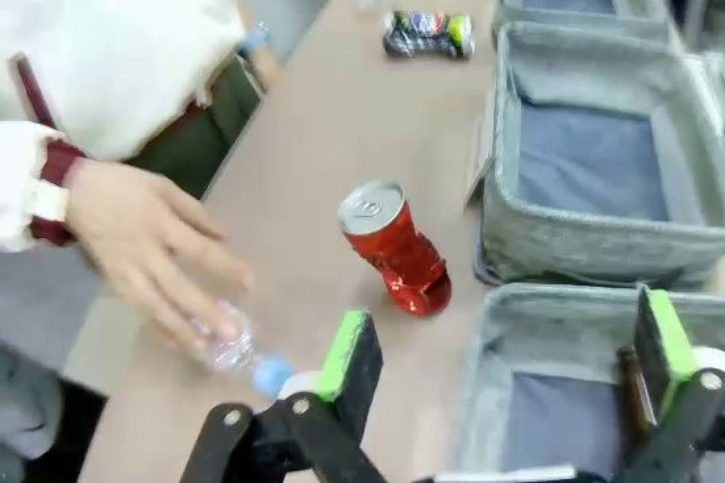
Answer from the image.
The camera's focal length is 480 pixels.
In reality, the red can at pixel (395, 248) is 4 centimetres wide.
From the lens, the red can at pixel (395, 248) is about 33 centimetres away.
